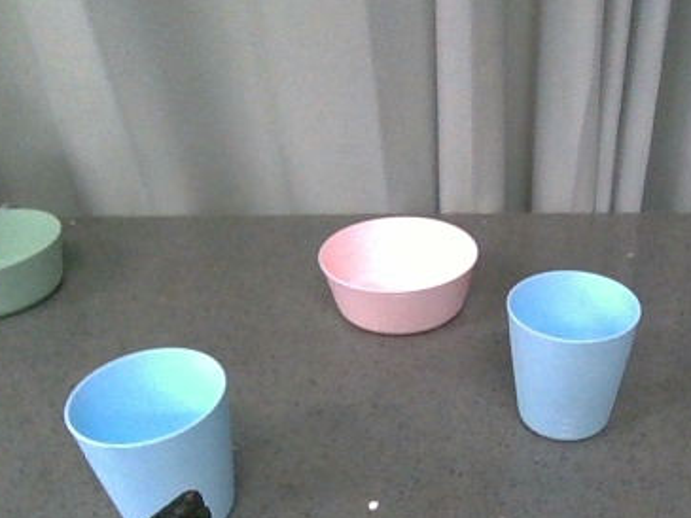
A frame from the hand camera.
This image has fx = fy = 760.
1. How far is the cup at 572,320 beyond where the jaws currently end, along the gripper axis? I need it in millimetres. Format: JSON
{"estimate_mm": 342}
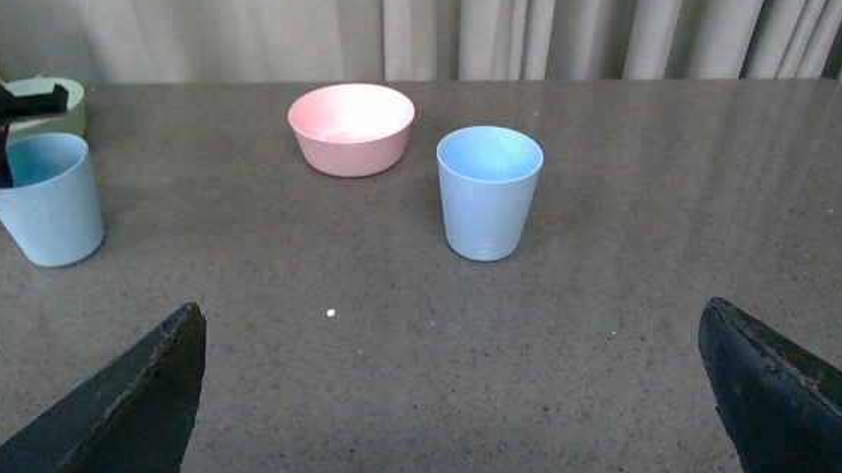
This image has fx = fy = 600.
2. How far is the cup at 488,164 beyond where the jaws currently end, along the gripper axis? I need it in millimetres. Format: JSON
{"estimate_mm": 343}
